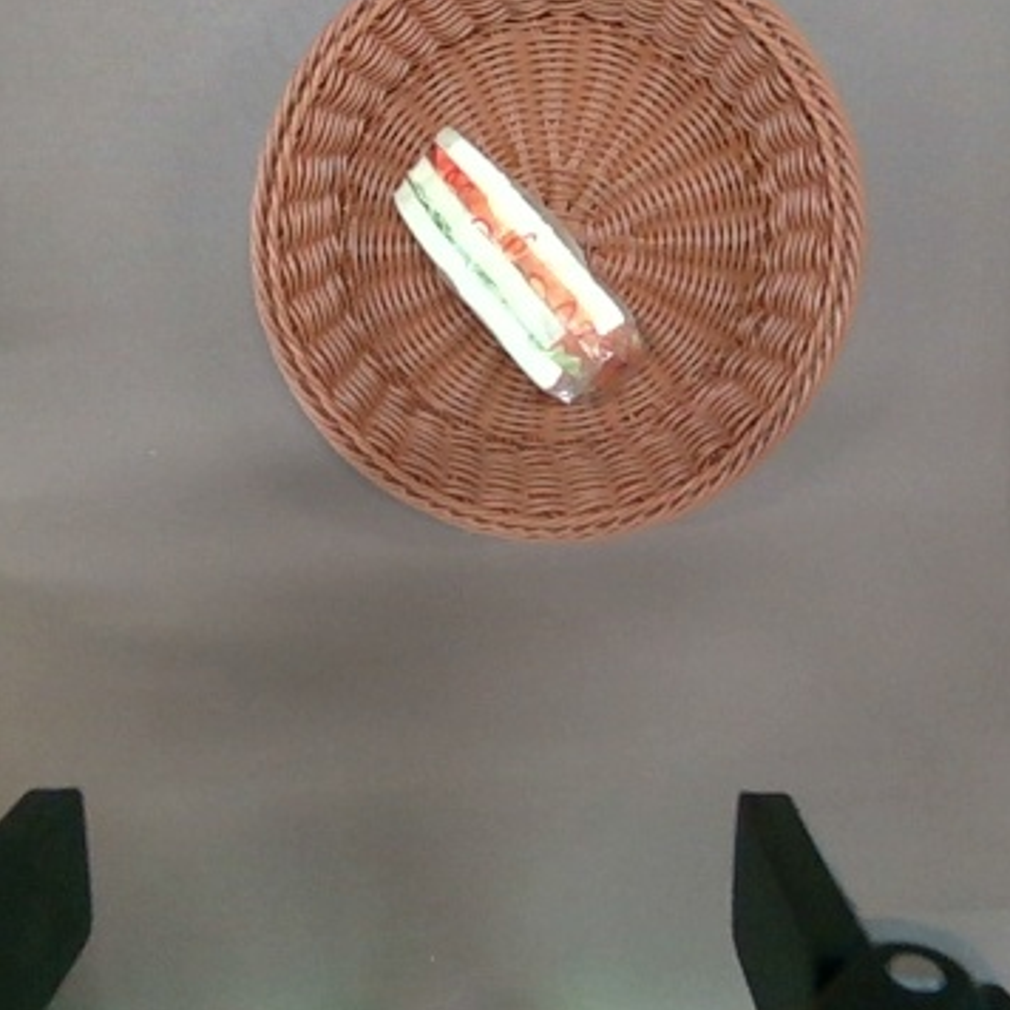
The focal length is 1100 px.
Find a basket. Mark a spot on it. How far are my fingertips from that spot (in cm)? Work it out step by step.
Where the fingertips would meet: at (419, 810), depth ≈ 16.3 cm
Basket: at (642, 89), depth ≈ 54.8 cm
Forward = object depth - fingertip depth = 54.8 - 16.3 = 38.5 cm
Right of the fingertips ≈ 8.2 cm
Down from the fingertips ≈ -23.6 cm
Straight-line distance = sqrt(forward^2 + right^2 + down^2) = sqrt(38.5^2 + 8.2^2 + (-23.6)^2) = 45.9 cm
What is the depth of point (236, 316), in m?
0.590
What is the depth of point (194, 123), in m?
0.565
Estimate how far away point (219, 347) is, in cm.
59.4
